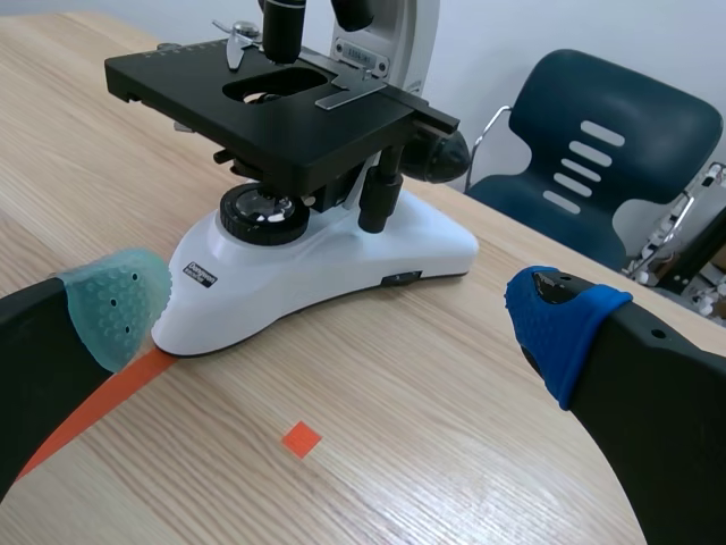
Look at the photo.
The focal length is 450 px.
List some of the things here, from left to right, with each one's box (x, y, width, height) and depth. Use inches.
orange tape strip: [18, 349, 159, 130], 11.4 in
white and black microscope: [105, 0, 373, 357], 8.7 in
orange square sticker: [282, 421, 40, 38], 11.5 in
dark blue plastic chair: [465, 50, 258, 220], 42.5 in

